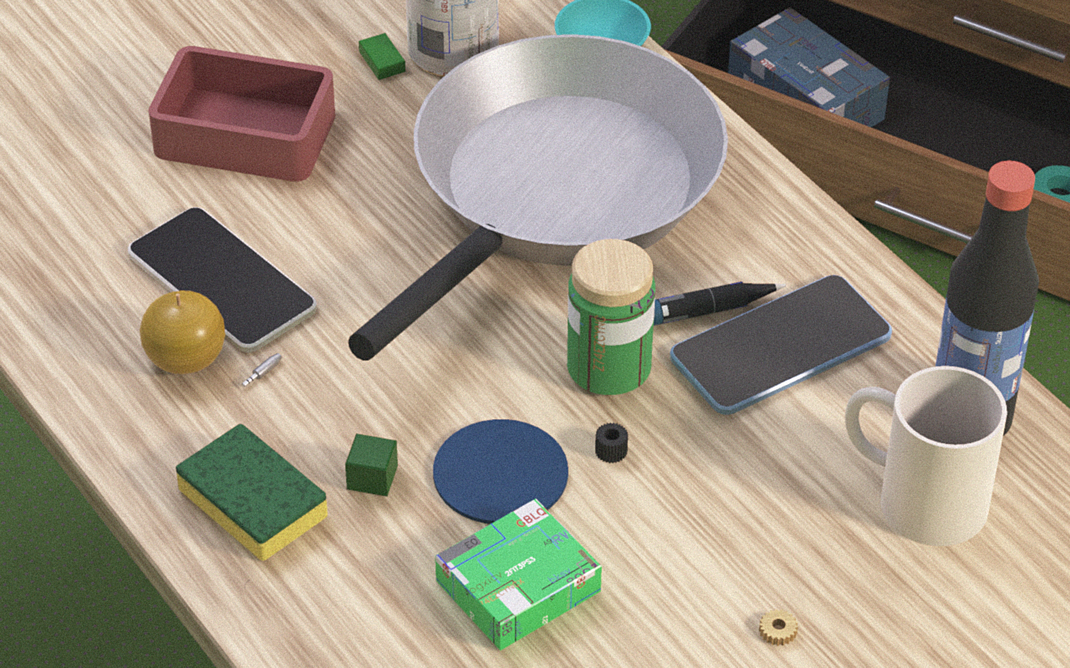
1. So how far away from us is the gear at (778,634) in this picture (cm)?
The gear at (778,634) has a depth from the camera of 184 cm.
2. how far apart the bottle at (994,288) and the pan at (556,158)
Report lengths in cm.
The vector from the bottle at (994,288) to the pan at (556,158) has a length of 44 cm.
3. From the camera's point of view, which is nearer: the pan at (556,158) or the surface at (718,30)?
Comparing the pan at (556,158) and the surface at (718,30), the smaller distance from the camera belongs to the pan at (556,158).
